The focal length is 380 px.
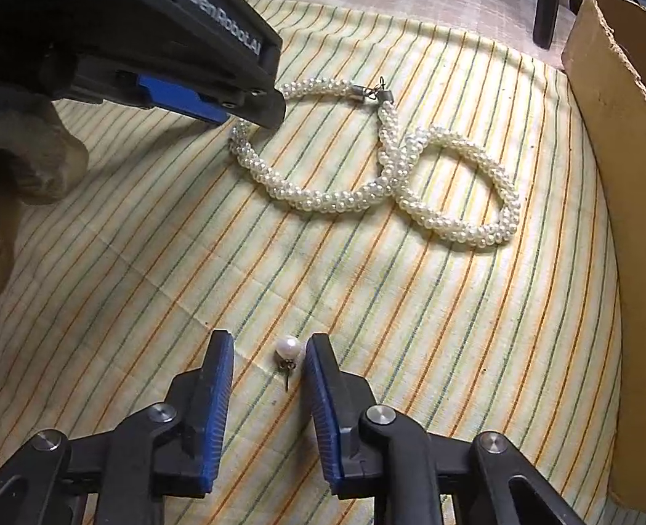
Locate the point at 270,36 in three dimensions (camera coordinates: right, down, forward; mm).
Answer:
(-13, -63, 92)

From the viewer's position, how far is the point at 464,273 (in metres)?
0.138

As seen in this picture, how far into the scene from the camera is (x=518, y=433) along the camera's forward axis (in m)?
0.112

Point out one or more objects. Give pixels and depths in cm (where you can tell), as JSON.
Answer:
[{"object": "white pearl necklace", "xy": [323, 199]}, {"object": "open cardboard box", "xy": [643, 215]}, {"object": "small pearl stud earring", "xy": [287, 347], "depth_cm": 12.6}]

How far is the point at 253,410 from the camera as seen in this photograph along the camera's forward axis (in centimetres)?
12.0

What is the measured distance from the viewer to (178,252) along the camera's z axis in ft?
0.475

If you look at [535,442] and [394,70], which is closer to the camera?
[535,442]

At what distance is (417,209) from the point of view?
0.145m

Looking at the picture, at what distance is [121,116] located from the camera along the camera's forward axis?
180 mm

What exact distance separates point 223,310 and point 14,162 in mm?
88

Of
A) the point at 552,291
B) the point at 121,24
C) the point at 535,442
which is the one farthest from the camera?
the point at 552,291

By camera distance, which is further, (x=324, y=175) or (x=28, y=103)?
(x=324, y=175)

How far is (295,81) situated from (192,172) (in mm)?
75

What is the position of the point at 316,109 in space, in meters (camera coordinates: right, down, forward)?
(-0.002, -0.074, 0.175)

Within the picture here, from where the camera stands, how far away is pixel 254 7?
21.7 cm

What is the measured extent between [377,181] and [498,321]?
72mm

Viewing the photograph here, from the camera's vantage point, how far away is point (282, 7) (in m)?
0.214

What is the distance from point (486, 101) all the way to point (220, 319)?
167 millimetres
